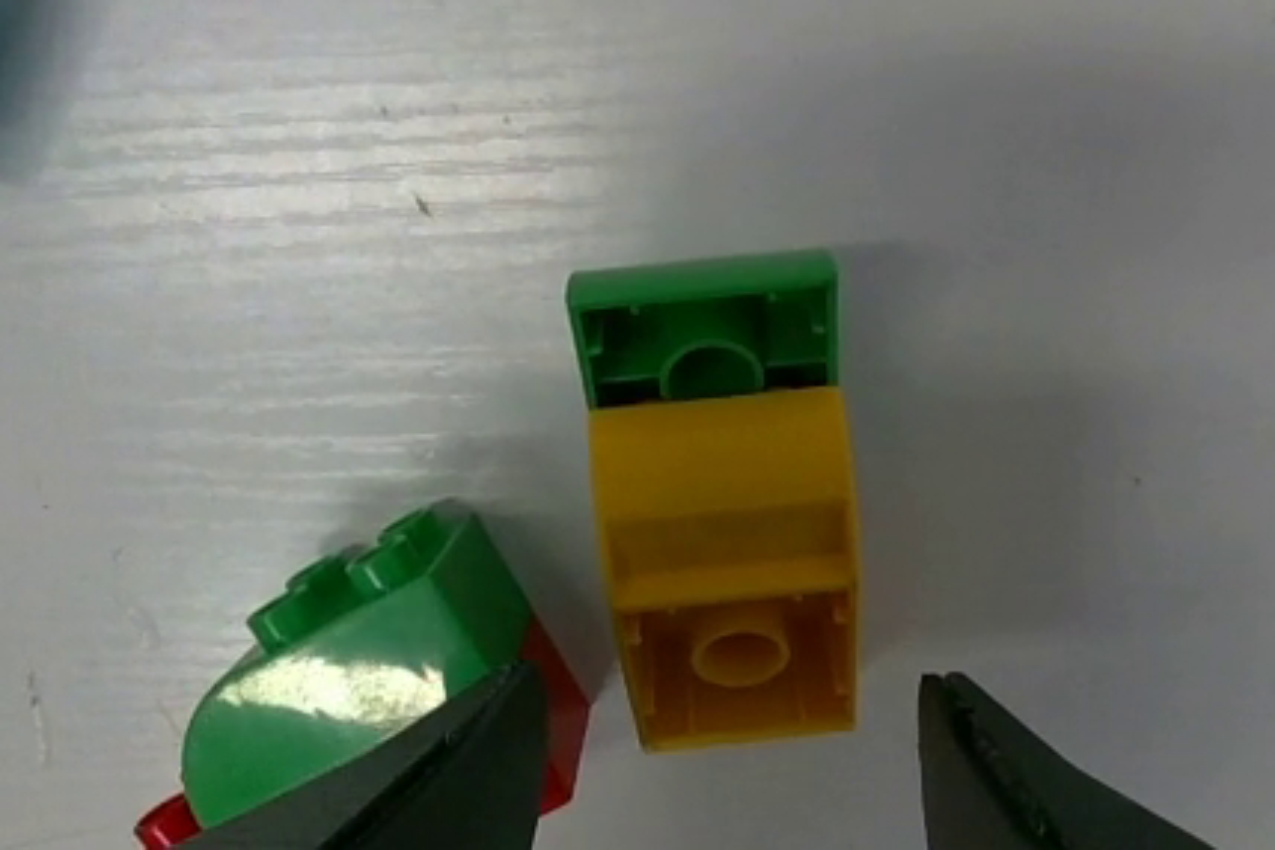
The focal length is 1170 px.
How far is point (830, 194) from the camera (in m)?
0.171
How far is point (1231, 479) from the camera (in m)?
0.187
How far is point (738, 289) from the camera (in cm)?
13.5
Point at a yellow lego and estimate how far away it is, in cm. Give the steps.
Location: (723, 494)
Endpoints: (608, 581), (856, 555)
Size in the image = √((856 − 608)² + (581 − 555)²) = 249 px
True size ≈ 3.1 cm
Distance from the camera = focal length × true size ÷ size in the image = 1170 × 3.1 ÷ 249 = 14.6 cm
